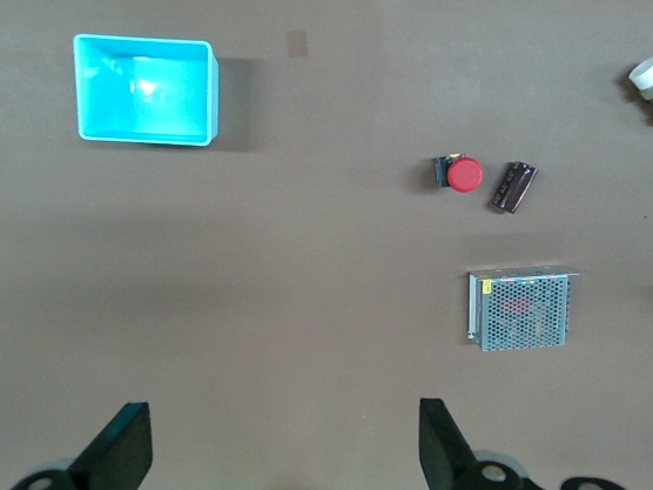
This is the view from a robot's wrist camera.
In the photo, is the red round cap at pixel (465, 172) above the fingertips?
Yes.

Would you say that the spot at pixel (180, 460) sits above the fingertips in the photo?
No.

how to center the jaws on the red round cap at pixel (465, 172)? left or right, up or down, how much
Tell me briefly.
About 0.175 m right and 0.106 m up.

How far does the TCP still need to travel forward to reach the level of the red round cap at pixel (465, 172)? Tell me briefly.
Around 0.348 m to go.

